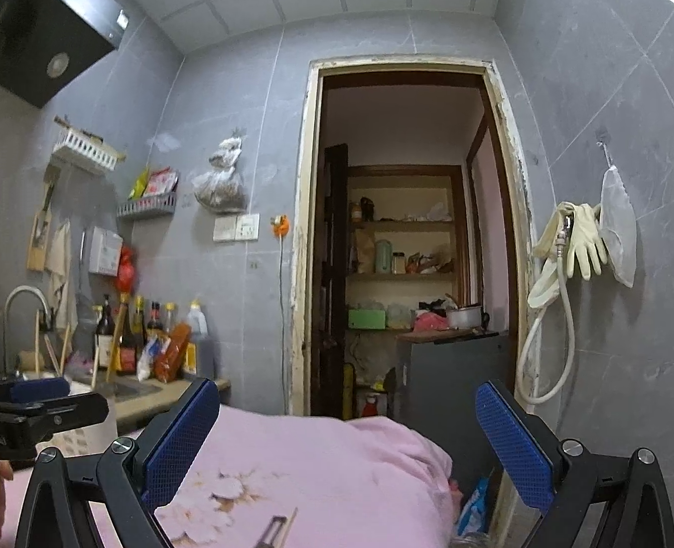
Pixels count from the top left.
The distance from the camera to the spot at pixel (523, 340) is 2.7 ft.
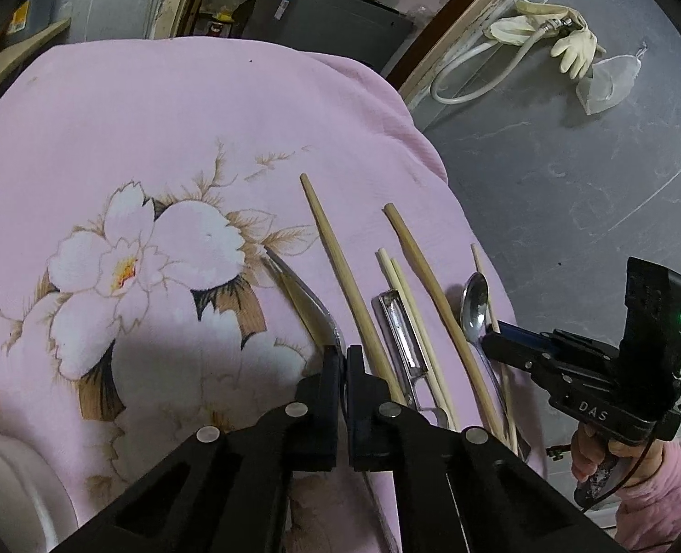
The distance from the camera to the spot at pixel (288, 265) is 0.5 ft.
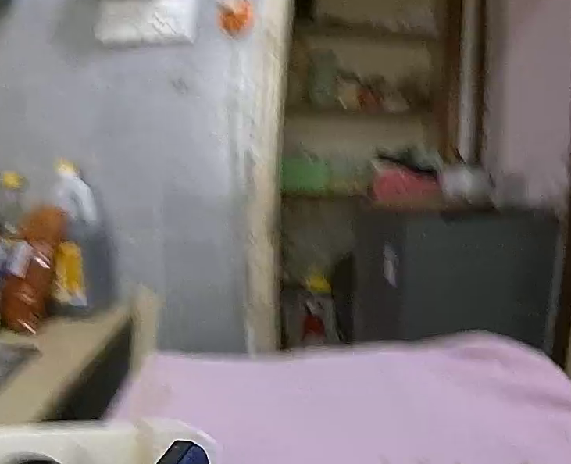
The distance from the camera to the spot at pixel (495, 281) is 4.1 ft.
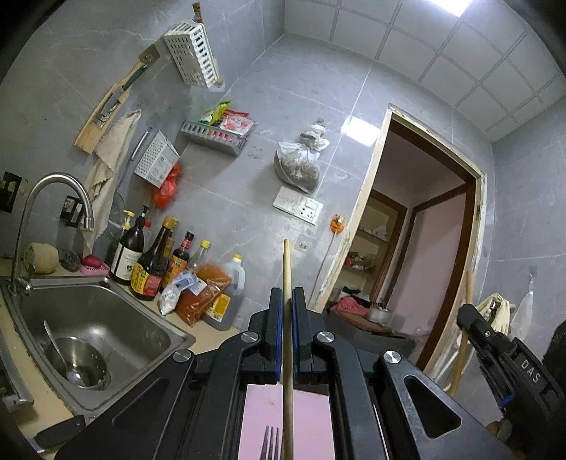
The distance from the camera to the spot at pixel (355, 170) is 2.7 ft.
